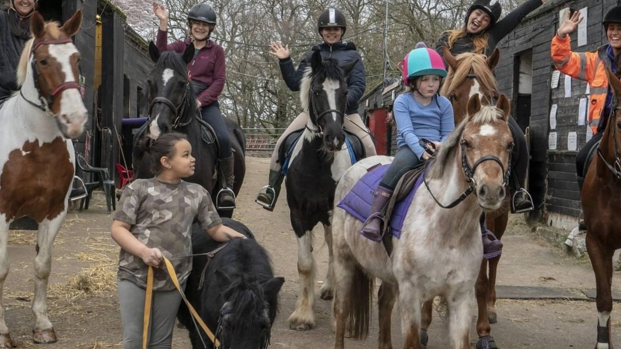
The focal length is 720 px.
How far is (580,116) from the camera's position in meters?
11.5

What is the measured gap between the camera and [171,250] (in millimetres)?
3885

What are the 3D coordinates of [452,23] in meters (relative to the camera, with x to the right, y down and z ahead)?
(5.70, -6.07, 28.62)

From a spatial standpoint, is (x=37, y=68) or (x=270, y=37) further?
(x=270, y=37)

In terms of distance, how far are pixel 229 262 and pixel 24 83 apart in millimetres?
2888

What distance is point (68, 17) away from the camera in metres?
12.1

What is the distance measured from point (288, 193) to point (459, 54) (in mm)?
2049

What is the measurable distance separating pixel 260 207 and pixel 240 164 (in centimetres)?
761

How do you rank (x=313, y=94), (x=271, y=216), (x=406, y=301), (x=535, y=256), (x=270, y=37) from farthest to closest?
(x=270, y=37), (x=271, y=216), (x=535, y=256), (x=313, y=94), (x=406, y=301)

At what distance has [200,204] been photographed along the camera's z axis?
4026mm

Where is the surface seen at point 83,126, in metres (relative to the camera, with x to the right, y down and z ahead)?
(-1.60, -0.34, 5.08)

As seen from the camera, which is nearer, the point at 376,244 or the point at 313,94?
the point at 376,244

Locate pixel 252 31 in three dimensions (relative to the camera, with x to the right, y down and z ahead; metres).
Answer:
(-2.80, -6.89, 34.41)

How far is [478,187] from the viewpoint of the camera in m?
3.58

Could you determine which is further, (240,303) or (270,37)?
(270,37)

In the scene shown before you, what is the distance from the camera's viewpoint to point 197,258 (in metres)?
4.17

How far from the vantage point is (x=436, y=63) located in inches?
193

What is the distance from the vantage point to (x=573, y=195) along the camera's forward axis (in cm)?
1174

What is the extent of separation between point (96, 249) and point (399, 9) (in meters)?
22.9

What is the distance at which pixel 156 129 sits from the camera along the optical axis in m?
5.82

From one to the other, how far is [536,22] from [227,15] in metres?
23.3

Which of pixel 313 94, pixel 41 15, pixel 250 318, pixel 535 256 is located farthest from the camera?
pixel 535 256

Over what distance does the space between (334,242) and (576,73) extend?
2743 mm
